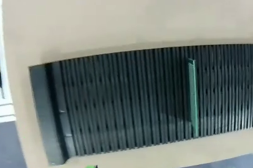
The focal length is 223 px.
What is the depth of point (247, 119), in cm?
44.5
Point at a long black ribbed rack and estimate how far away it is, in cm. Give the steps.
Location: (144, 105)
Endpoints: (154, 48), (170, 142)
Size in pixels = sqrt((170 - 154)^2 + (142 - 48)^2) = 95 px
Real size ≈ 17.5 cm
Depth = focal length * real size / size in pixels = 223 * 17.5 / 95 = 41.1 cm
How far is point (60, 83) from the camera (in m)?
0.352
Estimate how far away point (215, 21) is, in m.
0.401
